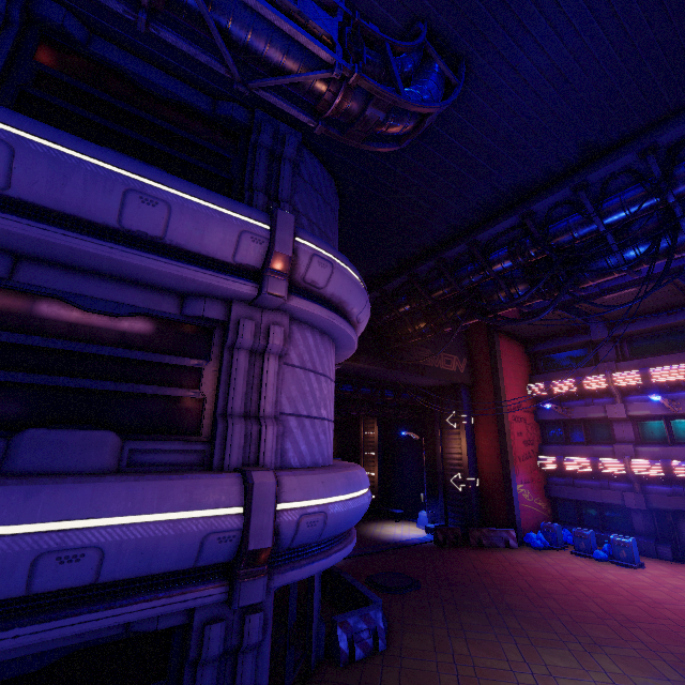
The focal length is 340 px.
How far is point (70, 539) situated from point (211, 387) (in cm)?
281

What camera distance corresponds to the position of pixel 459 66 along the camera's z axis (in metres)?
6.85

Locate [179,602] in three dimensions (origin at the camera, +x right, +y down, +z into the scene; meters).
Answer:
(-2.14, 3.40, 4.49)

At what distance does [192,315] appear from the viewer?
241 inches

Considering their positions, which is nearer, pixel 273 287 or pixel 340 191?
pixel 273 287

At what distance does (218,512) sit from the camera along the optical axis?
4.75 meters

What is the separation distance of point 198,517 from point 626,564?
20.4 metres

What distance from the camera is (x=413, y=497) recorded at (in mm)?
25578

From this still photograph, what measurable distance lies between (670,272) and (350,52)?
2268 centimetres

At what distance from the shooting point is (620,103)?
25.5ft

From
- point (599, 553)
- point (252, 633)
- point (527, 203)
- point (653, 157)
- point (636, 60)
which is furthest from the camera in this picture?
point (599, 553)

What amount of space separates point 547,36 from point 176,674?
12.5 meters

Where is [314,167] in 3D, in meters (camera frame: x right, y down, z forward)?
(-0.74, -4.54, 8.88)

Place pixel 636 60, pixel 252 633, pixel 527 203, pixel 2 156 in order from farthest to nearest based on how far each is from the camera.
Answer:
1. pixel 527 203
2. pixel 636 60
3. pixel 252 633
4. pixel 2 156

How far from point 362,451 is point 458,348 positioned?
12995mm

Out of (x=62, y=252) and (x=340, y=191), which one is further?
(x=340, y=191)

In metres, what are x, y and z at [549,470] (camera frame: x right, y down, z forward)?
(13.30, 8.22, 22.00)

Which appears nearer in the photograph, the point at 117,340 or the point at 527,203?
the point at 117,340

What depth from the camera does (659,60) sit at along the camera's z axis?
272 inches

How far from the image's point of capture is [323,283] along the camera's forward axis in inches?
278

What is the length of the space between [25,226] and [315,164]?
645 centimetres

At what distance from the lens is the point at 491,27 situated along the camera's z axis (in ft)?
21.1

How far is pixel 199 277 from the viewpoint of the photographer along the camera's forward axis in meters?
5.66
